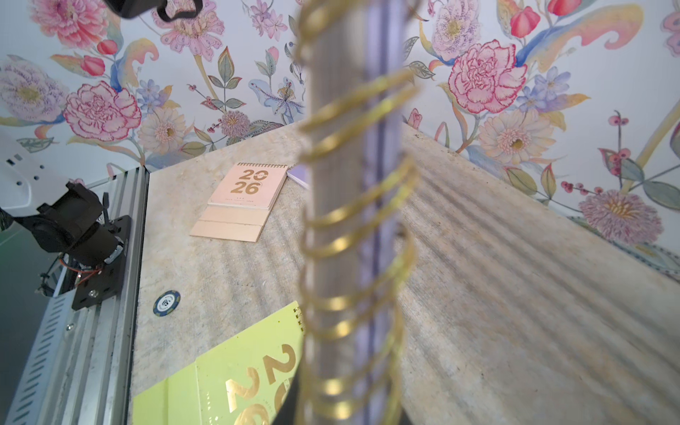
which is deeper the spot at (181, 352) or the spot at (279, 224)
Tell me briefly.
Answer: The spot at (279, 224) lies farther out.
which is deeper the spot at (442, 140) or the spot at (215, 280)
Tell me briefly.
Answer: The spot at (442, 140) lies farther out.
which is deeper the spot at (313, 407) or the spot at (546, 172)
Tell me briefly.
Answer: The spot at (546, 172) lies farther out.
What's the camera's distance to the spot at (571, 134)? Tell me briefly.
Answer: Close to 39.0 cm.
